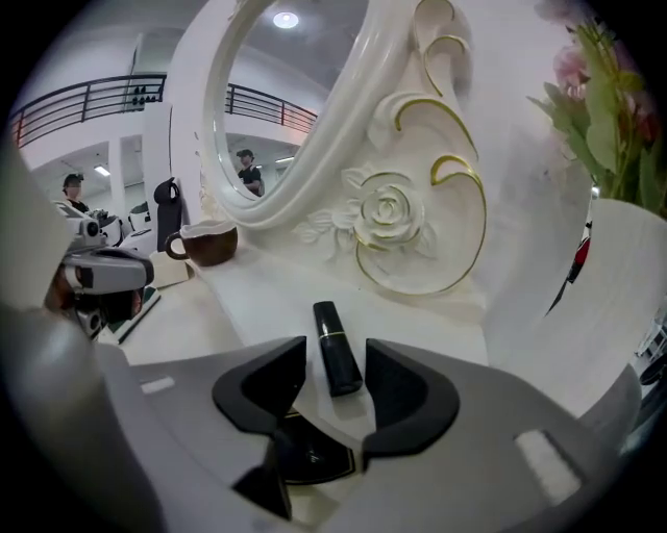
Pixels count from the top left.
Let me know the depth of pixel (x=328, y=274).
Somewhere near 20.7 cm.
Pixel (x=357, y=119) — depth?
Maybe 10.8 cm.
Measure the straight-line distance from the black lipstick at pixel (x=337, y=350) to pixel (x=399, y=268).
~9.5 cm
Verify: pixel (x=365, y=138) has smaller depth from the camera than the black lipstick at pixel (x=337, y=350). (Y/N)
N.
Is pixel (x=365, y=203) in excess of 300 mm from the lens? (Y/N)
N.
